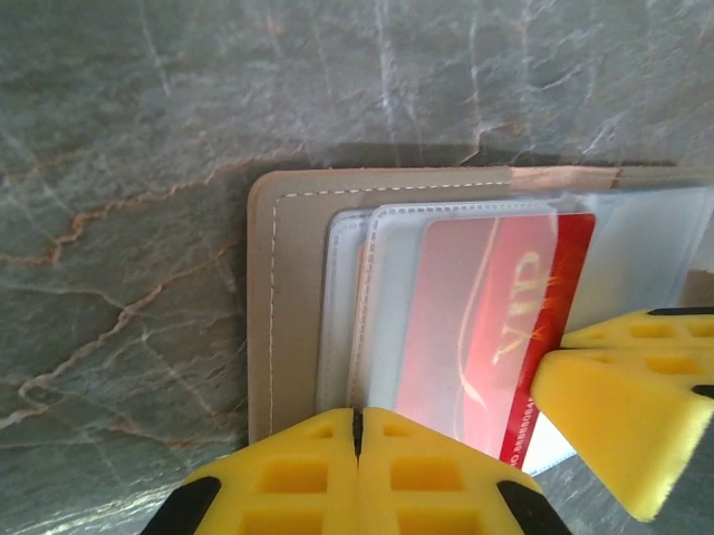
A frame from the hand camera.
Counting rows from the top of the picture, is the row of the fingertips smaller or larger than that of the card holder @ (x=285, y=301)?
larger
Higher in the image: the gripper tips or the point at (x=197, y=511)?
the gripper tips
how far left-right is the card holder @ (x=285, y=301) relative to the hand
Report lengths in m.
left 0.013
